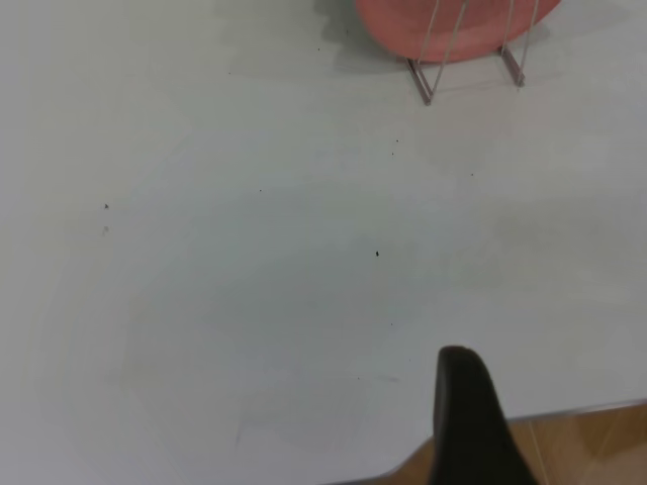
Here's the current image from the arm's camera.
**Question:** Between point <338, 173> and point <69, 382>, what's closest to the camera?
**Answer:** point <69, 382>

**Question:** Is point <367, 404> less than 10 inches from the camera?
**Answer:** no

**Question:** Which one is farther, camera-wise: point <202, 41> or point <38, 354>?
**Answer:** point <202, 41>

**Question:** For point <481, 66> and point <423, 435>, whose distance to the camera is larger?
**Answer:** point <481, 66>

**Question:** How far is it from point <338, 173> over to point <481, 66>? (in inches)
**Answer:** 6.7 inches

